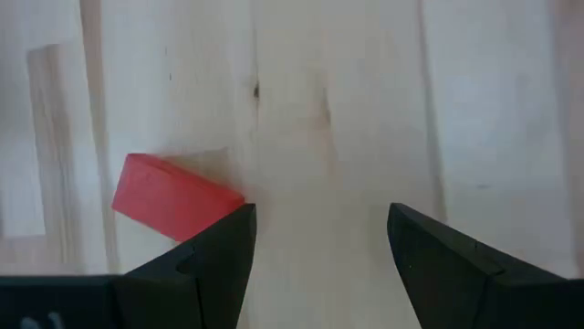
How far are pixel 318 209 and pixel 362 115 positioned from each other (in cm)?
4.6

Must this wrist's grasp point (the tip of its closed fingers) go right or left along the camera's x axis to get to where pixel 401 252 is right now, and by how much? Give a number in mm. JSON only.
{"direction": "right", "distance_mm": 23}

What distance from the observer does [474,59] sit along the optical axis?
0.12 m

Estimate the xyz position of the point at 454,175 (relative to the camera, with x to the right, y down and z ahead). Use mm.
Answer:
(64, 4, 119)

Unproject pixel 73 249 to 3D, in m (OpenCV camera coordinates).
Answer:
(-0.131, 0.048, 0.171)

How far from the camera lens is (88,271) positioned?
16.8 centimetres

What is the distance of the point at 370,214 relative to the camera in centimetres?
12.8

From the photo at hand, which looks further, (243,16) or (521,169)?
(243,16)

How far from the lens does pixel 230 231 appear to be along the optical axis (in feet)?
0.26

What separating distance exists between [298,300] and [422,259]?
0.07m

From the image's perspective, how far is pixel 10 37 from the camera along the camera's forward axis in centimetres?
18.0

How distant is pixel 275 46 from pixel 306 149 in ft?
0.17

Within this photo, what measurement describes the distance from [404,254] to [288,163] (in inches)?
2.57

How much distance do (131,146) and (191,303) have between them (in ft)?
0.43

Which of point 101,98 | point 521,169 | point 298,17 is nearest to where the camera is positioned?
point 521,169

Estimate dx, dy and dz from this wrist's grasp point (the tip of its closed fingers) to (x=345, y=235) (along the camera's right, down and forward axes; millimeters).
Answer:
(11, 12, 22)

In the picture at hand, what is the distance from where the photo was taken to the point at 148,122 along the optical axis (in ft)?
0.51

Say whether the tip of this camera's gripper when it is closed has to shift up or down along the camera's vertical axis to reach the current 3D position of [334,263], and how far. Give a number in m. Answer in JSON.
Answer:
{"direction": "down", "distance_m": 0.025}

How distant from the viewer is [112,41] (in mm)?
160

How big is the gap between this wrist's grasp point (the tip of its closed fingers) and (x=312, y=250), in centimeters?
3.2

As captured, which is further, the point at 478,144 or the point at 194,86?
the point at 194,86

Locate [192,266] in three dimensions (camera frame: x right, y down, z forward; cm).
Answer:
(-2.2, 2.1, 6.1)

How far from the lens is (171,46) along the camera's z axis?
5.95 inches

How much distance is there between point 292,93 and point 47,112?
151mm

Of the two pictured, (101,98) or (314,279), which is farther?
(101,98)

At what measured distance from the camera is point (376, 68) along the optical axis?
12.6 centimetres

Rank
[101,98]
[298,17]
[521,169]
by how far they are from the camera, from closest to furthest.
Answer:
[521,169] < [298,17] < [101,98]
